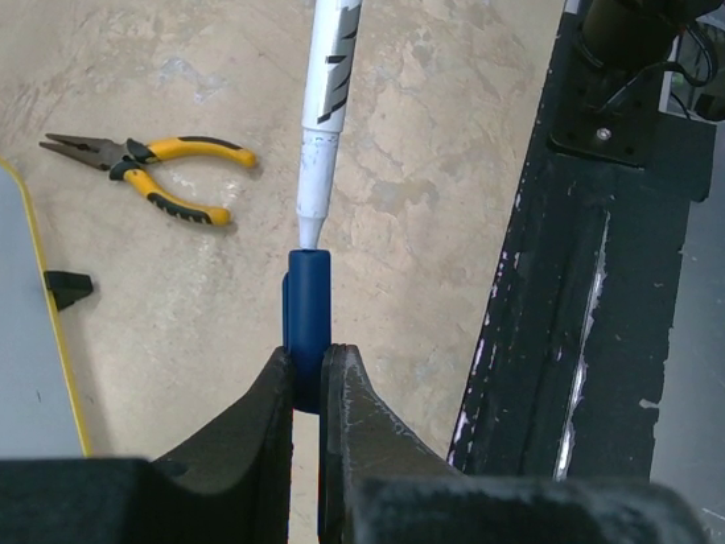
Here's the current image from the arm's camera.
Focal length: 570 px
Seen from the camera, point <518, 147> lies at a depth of 409 mm.
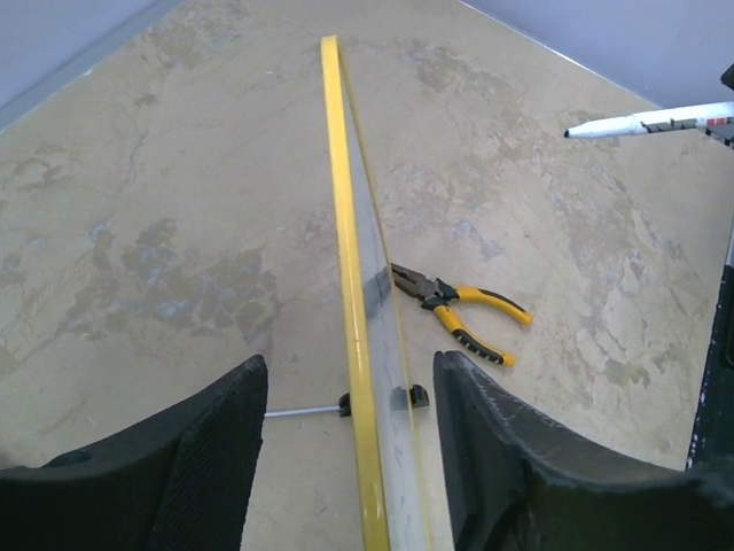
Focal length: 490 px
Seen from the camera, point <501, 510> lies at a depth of 81 mm.
